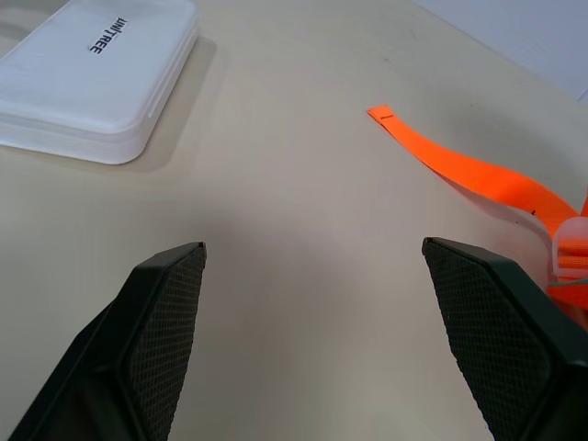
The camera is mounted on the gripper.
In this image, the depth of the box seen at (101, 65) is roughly 19.5 cm.
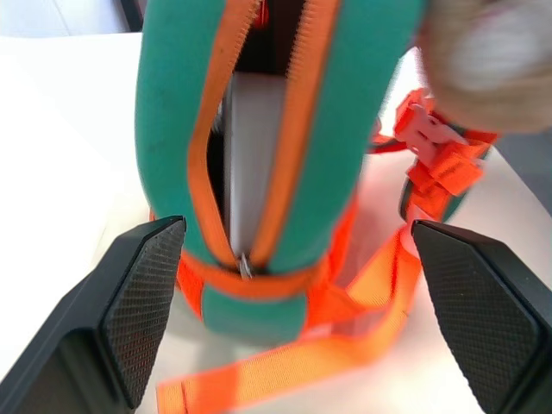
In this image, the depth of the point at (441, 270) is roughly 8.9 cm.
